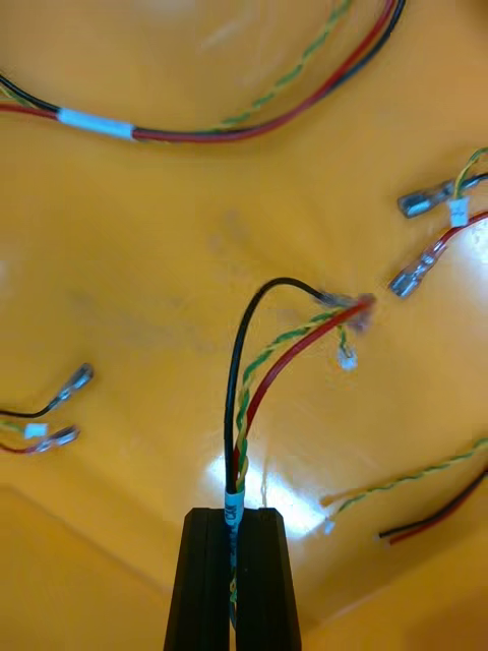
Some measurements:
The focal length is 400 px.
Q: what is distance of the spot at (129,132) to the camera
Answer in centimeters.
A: 12.2cm
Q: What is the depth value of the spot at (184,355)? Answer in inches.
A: 6.1in
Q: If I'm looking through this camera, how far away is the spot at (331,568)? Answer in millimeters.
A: 195mm
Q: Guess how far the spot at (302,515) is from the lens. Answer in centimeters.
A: 18.3cm
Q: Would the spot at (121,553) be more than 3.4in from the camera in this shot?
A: yes
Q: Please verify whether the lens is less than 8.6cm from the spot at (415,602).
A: no
